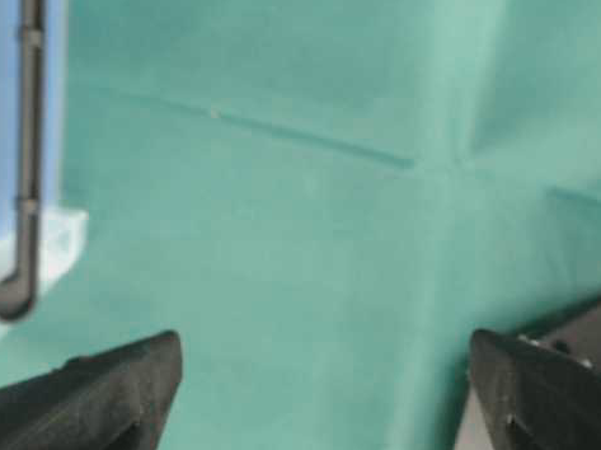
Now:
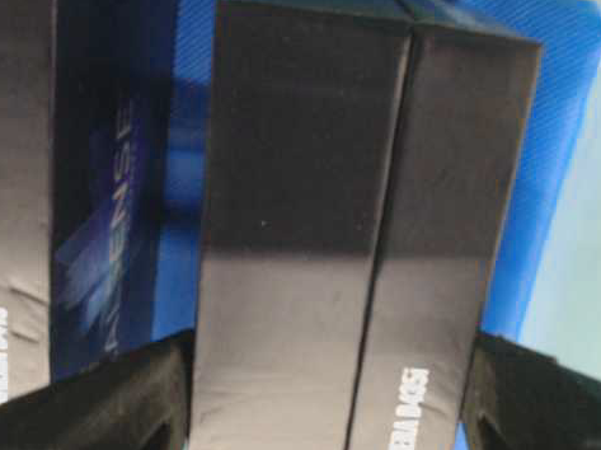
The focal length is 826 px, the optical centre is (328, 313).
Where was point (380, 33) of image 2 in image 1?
out of view
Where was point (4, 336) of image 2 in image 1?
out of view
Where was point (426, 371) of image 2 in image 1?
out of view
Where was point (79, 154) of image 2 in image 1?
out of view
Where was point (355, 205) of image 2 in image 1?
out of view
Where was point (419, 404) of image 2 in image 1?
out of view
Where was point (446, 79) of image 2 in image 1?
out of view
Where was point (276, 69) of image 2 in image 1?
out of view
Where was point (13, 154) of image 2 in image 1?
out of view
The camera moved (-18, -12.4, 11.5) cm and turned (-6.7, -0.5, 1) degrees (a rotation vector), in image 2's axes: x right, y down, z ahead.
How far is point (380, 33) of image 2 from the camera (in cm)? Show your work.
Match in image 1: out of view, so can't triangulate
Depth by eye: about 13.1 cm
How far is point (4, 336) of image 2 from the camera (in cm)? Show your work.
Match in image 1: out of view, so can't triangulate
Depth by eye: about 15.8 cm
